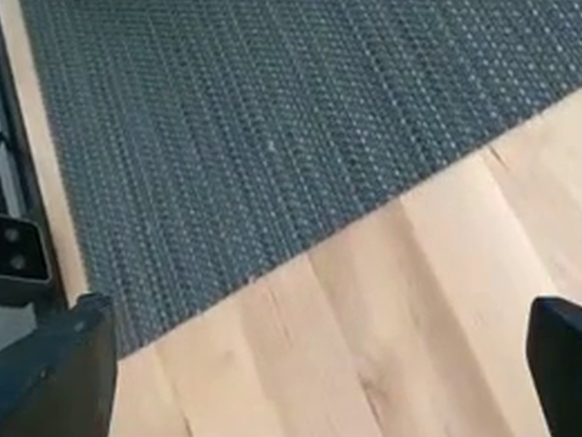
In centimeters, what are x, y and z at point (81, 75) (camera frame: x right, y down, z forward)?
(-13.4, -9.1, 45.7)

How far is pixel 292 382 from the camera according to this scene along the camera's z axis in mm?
337

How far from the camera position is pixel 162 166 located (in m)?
0.41

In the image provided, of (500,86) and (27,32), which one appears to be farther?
(27,32)

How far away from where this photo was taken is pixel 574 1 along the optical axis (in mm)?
310

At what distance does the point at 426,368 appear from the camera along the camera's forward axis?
1.009 feet

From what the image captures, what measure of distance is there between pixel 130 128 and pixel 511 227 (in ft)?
0.75

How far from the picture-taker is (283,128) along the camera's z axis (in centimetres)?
37.1

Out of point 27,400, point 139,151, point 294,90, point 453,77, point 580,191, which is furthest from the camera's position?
point 139,151

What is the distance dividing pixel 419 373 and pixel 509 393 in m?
0.04

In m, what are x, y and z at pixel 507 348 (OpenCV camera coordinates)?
(0.086, 0.052, 0.294)

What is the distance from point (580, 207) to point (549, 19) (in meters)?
0.09

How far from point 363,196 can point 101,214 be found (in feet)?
0.55

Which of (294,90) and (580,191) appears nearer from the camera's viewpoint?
(580,191)

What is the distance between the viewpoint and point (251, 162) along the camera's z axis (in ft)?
1.23

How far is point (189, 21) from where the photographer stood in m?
0.42

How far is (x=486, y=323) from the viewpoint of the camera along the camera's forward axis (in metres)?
0.30

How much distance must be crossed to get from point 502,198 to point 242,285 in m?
0.13

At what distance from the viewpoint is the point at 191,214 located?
1.272 feet

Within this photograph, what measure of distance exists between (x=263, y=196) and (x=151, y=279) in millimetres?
80

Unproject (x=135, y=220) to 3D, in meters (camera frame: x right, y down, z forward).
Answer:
(-0.088, 0.001, 0.407)

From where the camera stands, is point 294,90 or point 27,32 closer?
point 294,90

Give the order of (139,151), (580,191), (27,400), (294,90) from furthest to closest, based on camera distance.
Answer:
(139,151), (294,90), (580,191), (27,400)
